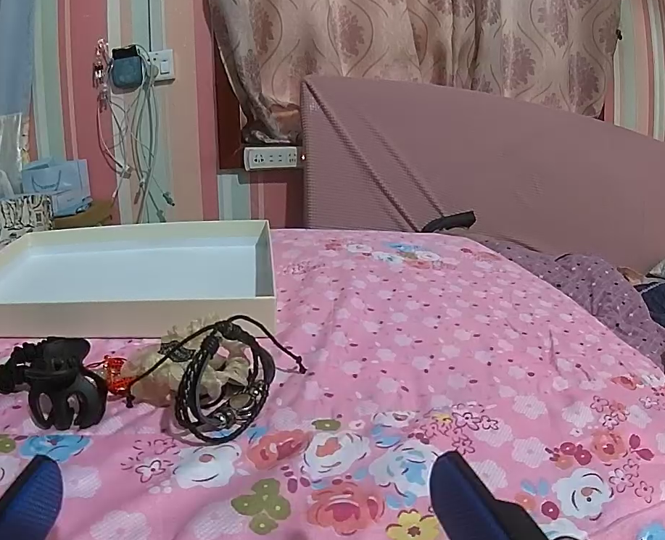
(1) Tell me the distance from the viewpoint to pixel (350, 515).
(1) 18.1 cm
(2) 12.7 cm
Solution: (1)
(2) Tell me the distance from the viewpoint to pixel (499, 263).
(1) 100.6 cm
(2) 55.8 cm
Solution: (2)
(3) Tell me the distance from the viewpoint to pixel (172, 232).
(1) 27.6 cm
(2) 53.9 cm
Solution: (2)
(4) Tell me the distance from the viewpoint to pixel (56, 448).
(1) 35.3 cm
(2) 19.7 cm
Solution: (2)
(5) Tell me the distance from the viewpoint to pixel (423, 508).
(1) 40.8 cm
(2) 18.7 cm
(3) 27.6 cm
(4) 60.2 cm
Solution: (2)
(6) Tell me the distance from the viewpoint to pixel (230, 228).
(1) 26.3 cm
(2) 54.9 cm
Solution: (2)
